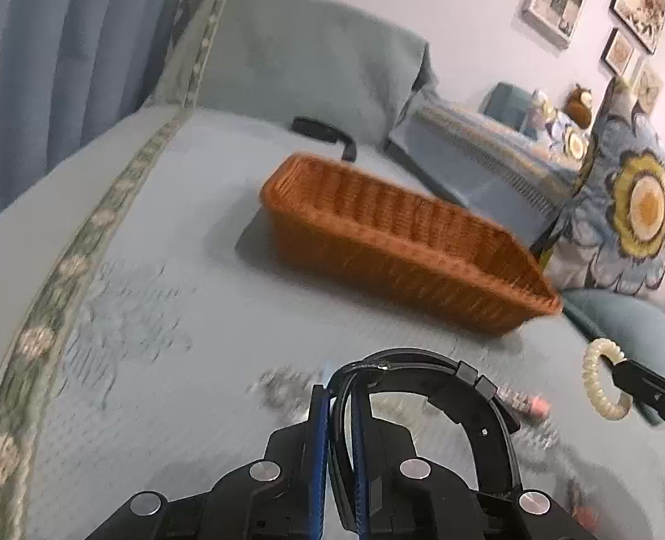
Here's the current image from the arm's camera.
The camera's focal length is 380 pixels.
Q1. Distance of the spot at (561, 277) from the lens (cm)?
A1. Approx. 52.7 cm.

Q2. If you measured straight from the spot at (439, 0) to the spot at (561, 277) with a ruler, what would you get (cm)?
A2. Approx. 120.1 cm.

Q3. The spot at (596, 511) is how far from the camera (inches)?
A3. Approx. 7.4 in.

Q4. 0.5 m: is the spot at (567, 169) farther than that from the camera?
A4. Yep.

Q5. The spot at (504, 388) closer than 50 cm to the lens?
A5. Yep.

